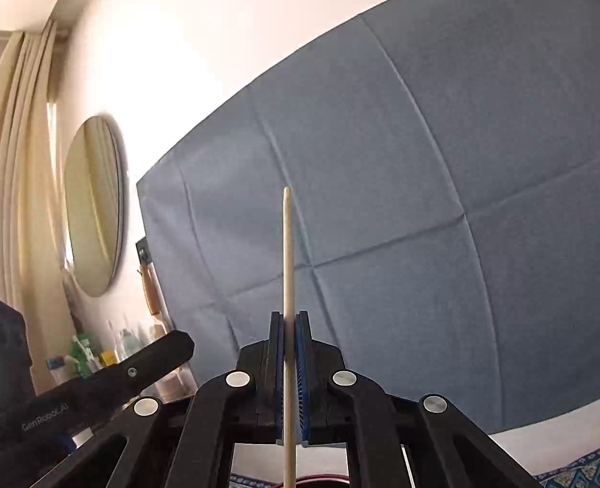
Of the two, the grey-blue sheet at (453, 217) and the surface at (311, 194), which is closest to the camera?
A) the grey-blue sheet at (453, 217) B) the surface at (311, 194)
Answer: A)
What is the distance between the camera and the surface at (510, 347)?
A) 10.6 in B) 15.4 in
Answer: A)
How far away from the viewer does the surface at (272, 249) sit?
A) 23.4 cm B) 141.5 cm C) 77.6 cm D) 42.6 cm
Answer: D)
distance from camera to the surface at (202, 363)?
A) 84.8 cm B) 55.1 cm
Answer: B)
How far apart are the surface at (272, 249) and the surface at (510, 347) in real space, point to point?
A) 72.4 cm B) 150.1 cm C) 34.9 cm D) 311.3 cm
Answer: C)
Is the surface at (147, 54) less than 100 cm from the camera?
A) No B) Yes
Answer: B)
